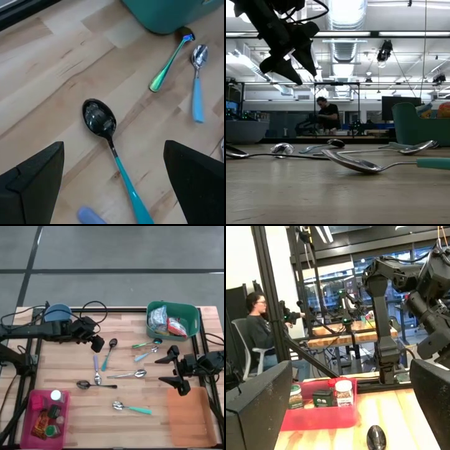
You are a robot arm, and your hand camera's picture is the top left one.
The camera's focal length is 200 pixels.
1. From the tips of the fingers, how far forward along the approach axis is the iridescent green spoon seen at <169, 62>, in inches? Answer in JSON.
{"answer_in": 10.0}
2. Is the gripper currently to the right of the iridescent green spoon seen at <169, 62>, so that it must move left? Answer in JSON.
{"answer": false}
